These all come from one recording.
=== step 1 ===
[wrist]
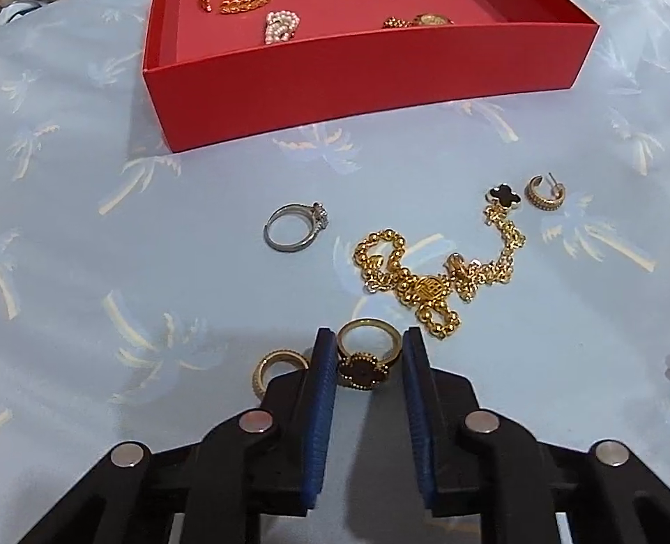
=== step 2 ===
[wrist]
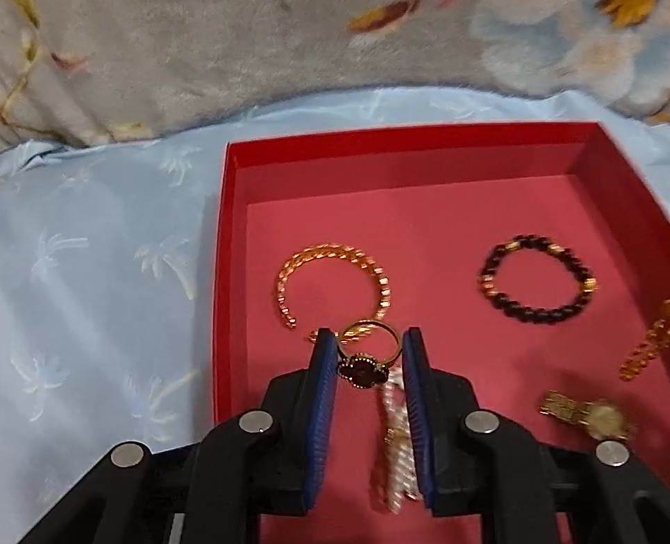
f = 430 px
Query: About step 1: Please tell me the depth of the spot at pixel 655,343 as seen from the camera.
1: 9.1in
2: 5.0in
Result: 2
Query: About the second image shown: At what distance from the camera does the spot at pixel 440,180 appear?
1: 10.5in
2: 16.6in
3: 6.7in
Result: 1
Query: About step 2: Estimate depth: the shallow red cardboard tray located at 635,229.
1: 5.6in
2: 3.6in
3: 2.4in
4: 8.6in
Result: 4
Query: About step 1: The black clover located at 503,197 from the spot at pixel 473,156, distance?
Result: 1.2in
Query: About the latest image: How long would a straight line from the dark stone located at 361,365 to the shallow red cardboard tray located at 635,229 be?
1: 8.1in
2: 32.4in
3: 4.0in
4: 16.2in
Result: 1
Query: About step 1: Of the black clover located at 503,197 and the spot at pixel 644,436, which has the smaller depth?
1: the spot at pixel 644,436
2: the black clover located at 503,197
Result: 1
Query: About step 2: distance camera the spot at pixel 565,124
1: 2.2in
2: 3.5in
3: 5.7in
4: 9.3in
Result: 4
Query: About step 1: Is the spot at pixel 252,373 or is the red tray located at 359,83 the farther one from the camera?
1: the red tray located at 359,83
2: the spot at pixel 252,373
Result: 1
